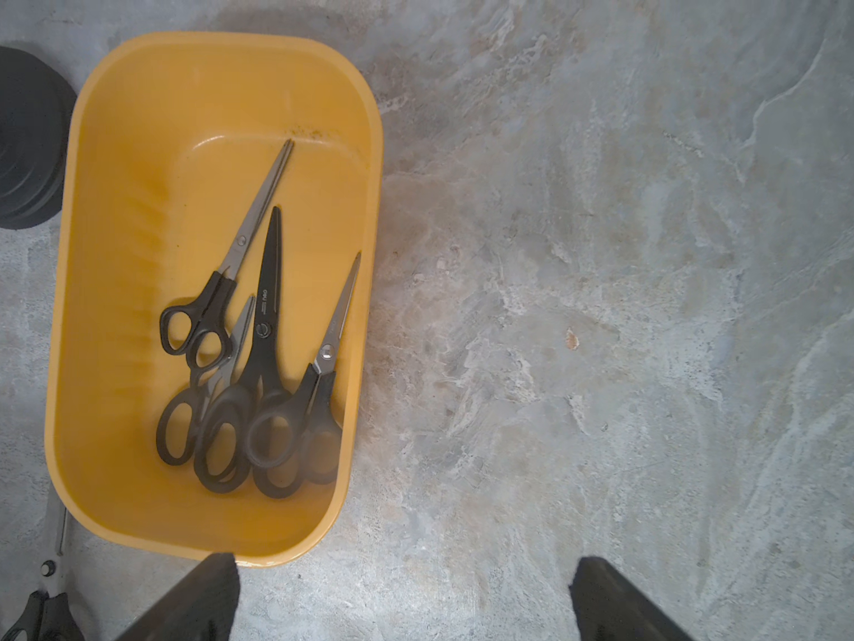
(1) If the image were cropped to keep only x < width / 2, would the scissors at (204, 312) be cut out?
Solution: no
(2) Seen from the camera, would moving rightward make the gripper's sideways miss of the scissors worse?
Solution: yes
